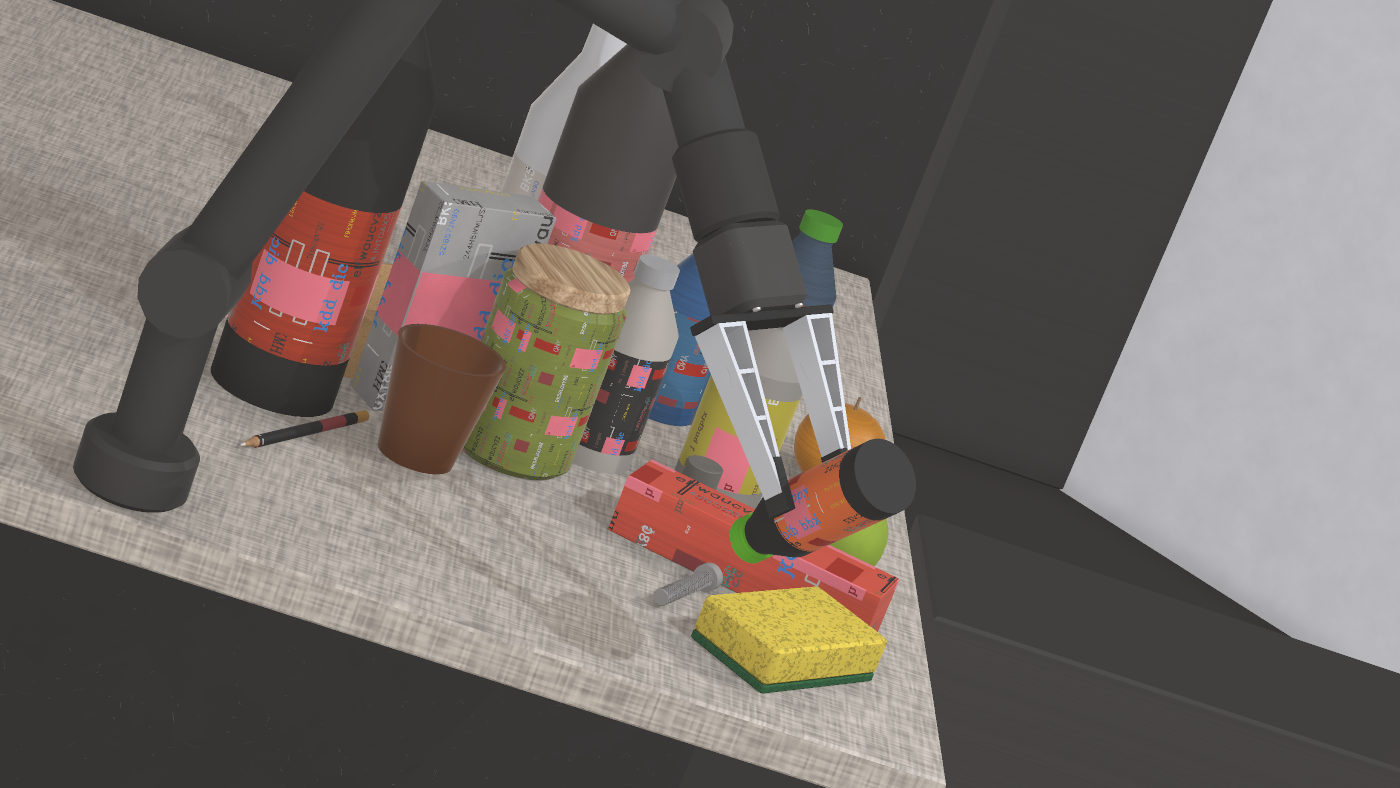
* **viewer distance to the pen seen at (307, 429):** 2.26 meters
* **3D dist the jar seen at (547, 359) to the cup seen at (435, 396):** 0.09 meters
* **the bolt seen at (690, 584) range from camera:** 2.23 meters
